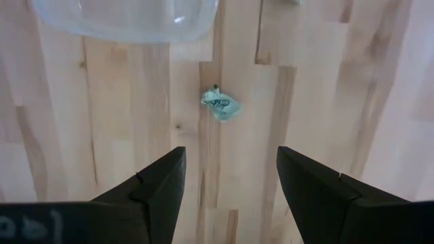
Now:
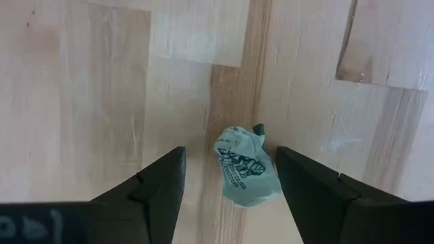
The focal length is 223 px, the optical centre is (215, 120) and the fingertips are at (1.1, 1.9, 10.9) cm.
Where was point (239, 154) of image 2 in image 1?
[214, 100]
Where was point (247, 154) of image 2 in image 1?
[218, 98]
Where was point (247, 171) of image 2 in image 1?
[222, 106]
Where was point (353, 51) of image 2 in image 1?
[261, 50]
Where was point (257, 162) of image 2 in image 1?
[223, 100]
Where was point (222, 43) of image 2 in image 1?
[202, 51]
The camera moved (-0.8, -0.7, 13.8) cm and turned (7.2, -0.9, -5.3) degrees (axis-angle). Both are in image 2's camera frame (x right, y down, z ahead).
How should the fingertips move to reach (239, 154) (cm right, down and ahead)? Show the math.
Match in image 1: (214, 100)
Lens distortion: small
Without the rotation = (214, 100) rotated by (-7.2, 0.9, 5.3) degrees = (218, 128)
Shift in y = 128 - 154 = -26 px
Pixels from centre = 128 - 120 = 8 px
Depth = (focal length × move down - pixels from centre × move ahead) / shift = (223 × (-0.7) - 8 × 13.8) / (-26) = (-156.1 - 110.4) / (-26) = -266.5 / (-26) = 10.2 cm
Right of the camera = (x - centre x) × depth / focal length = (239 - 215) × 10.2 / 223 = 1.1 cm
Down from the camera = (y - centre y) × depth / focal length = (154 - 120) × 10.2 / 223 = 1.6 cm
Offset = (right, down, depth) - fingertips = (1.1, 1.6, 10.2) - (1.1, 1.9, 10.9) = (0.0, -0.3, -0.7) cm
Between the fingers? yes
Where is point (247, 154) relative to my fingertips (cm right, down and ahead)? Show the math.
Match in image 1: (218, 98)
Lens distortion: small
Without the rotation = (218, 98) rotated by (-7.2, 0.9, 5.3) degrees = (222, 127)
Shift in y = 127 - 154 = -27 px
Pixels from centre = 127 - 120 = 7 px
Depth = (focal length × move down - pixels from centre × move ahead) / shift = (223 × (-0.7) - 7 × 13.8) / (-27) = (-156.1 - 96.6) / (-27) = -252.7 / (-27) = 9.4 cm
Right of the camera = (x - centre x) × depth / focal length = (247 - 215) × 9.4 / 223 = 1.3 cm
Down from the camera = (y - centre y) × depth / focal length = (154 - 120) × 9.4 / 223 = 1.4 cm
Offset = (right, down, depth) - fingertips = (1.3, 1.4, 9.4) - (1.1, 1.9, 10.9) = (0.2, -0.5, -1.5) cm
Between the fingers? yes
